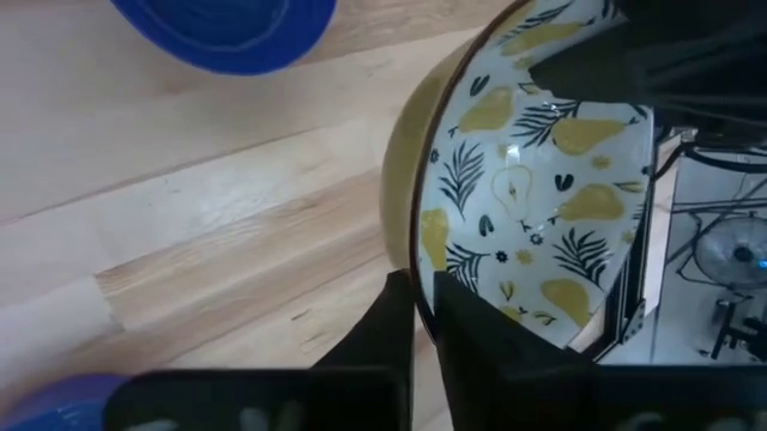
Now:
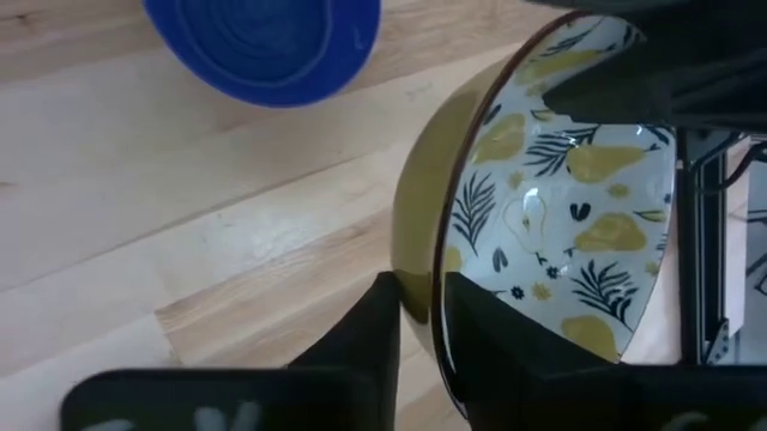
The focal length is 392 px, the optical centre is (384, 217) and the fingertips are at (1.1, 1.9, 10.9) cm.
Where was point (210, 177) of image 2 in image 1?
[155, 141]
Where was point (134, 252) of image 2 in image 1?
[71, 213]
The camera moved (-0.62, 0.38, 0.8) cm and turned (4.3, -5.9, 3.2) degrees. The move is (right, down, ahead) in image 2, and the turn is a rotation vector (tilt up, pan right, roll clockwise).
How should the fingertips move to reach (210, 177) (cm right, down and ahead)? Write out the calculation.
Same point in image 1: (155, 141)
Lens distortion: small
With the camera's turn undone = (155, 141) rotated by (-4.3, 5.9, -3.2) degrees = (205, 185)
Parallax in y = 185 - 177 = 8 px, too small to triangulate
Depth by eye ~ 22.9 cm
Right of the camera = (x - centre x) * depth / focal length = (210 - 384) * 22.9 / 392 = -10.2 cm
Down from the camera = (y - centre y) * depth / focal length = (177 - 217) * 22.9 / 392 = -2.3 cm
Offset = (right, down, depth) - fingertips = (-10.2, -2.3, 22.9) - (1.1, 1.9, 10.9) = (-11.3, -4.2, 12.0) cm
Between the fingers? no
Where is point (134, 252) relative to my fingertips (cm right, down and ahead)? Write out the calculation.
Same point in image 1: (71, 213)
Lens distortion: small
With the camera's turn undone = (71, 213) rotated by (-4.3, 5.9, -3.2) degrees = (132, 257)
Parallax in y = 257 - 252 = 5 px, too small to triangulate
Depth by eye ~ 21.5 cm
Right of the camera = (x - centre x) * depth / focal length = (134 - 384) * 21.5 / 392 = -13.7 cm
Down from the camera = (y - centre y) * depth / focal length = (252 - 217) * 21.5 / 392 = 1.9 cm
Offset = (right, down, depth) - fingertips = (-13.7, 1.9, 21.5) - (1.1, 1.9, 10.9) = (-14.8, 0.0, 10.6) cm
Between the fingers? no
